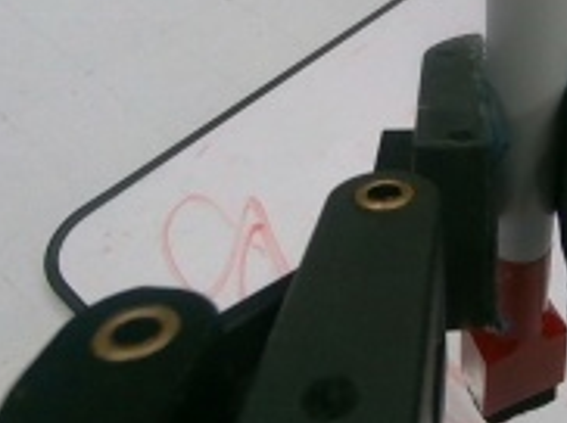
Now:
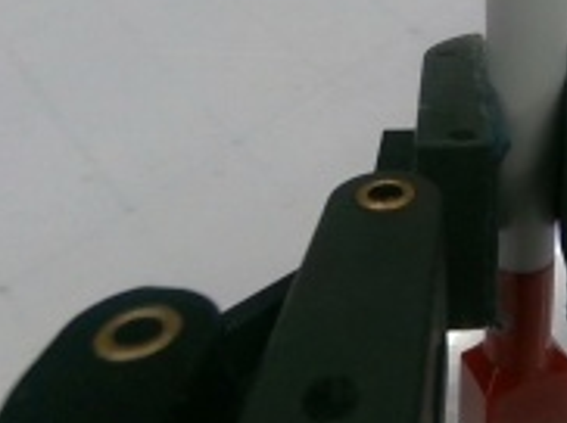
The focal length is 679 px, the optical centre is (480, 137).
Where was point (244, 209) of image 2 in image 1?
[92, 115]
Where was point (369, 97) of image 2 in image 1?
[189, 42]
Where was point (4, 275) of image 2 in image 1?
out of view
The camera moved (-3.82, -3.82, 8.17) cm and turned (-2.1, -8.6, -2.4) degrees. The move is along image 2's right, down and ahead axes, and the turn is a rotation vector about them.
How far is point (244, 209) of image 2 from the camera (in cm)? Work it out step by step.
Match in image 1: (92, 115)
Lens distortion: small
Without the rotation = (92, 115) rotated by (2.1, 8.6, 2.4) degrees = (218, 79)
Parallax in y = 79 - 209 = -130 px
Pixels from centre = 79 - 137 = -58 px
Depth = (focal length * move down - pixels from centre * move ahead) / parallax = (679 * (-3.82) - (-58) * 8.17) / (-130) = (-2593.78 - (-473.86)) / (-130) = -2119.92 / (-130) = 16.3 cm
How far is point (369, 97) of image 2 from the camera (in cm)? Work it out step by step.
Match in image 1: (189, 42)
Lens distortion: small
Without the rotation = (189, 42) rotated by (2.1, 8.6, 2.4) degrees = (306, 12)
Parallax in y = 12 - 97 = -85 px
Pixels from centre = 12 - 137 = -125 px
Depth = (focal length * move down - pixels from centre * move ahead) / parallax = (679 * (-3.82) - (-125) * 8.17) / (-85) = (-2593.78 - (-1021.25)) / (-85) = -1572.53 / (-85) = 18.5 cm
